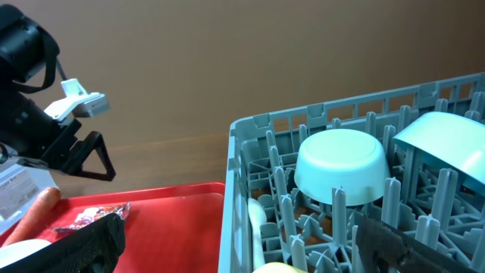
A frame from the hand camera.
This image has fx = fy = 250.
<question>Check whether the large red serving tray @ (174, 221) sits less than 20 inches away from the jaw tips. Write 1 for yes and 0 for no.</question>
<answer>1</answer>
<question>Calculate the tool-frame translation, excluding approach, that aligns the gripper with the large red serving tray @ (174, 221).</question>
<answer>left by 4.1 inches, down by 8.1 inches</answer>
